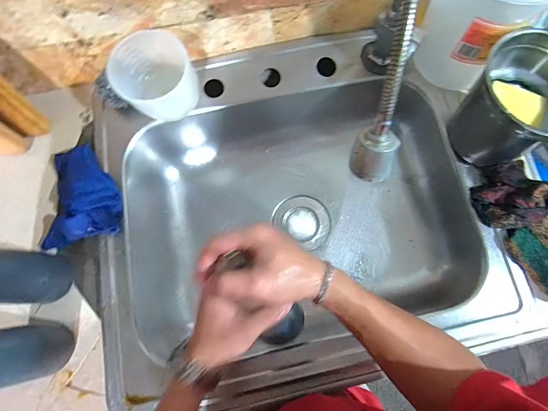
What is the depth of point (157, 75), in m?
0.51
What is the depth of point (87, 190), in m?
0.51
